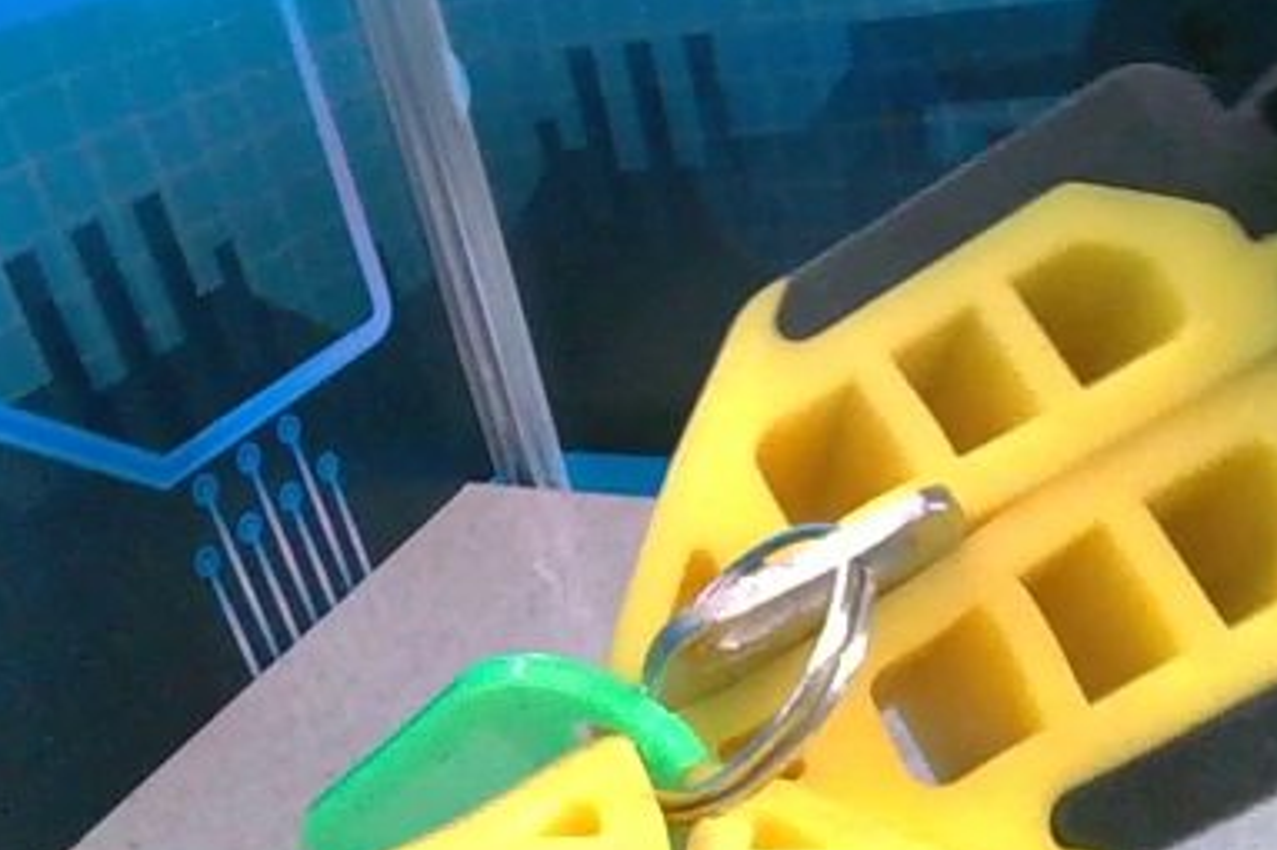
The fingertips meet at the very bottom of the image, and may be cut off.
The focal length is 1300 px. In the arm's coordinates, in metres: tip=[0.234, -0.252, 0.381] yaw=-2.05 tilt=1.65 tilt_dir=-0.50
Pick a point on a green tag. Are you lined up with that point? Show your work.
Green tag: at (515, 711)
Going straight down, the gripper lands at: (684, 838)
Error right in the picture ≈ -0.011 m
Error up in the picture ≈ 0.004 m
Picture right, in the arm's axes = (cos(yaw), sin(yaw)) = (cos(-2.05), sin(-2.05)) = (-0.461, -0.887)
Picture up, in the arm's axes = (-sin(yaw), cos(yaw)) = (0.887, -0.461)
Move = error right · picture right + error up · picture up = -0.011 · (-0.461, -0.887) + 0.004 · (0.887, -0.461) = (0.009, 0.008) m
Target = tip + move = (0.234, -0.252) + (0.009, 0.008) = (0.243, -0.244) m
Distance to move = √(0.009² + 0.008²) = 0.012 m
Lined up (within 0.02 m)? 0.012 < 0.02, so yes
